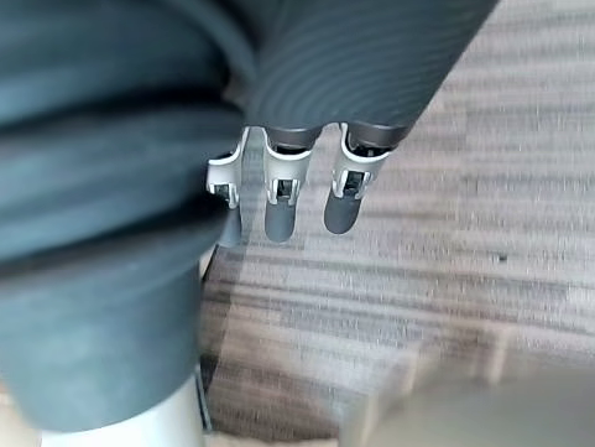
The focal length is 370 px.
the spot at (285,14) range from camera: 5.7 centimetres
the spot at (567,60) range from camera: 68.6 centimetres
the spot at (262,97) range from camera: 7.2 centimetres
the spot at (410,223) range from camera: 63.2 centimetres
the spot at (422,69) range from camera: 8.1 centimetres
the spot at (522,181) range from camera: 61.9 centimetres
